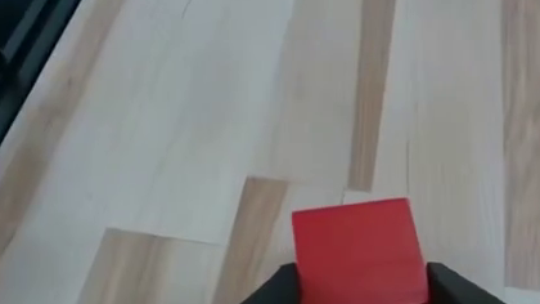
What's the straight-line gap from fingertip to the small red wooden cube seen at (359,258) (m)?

0.013

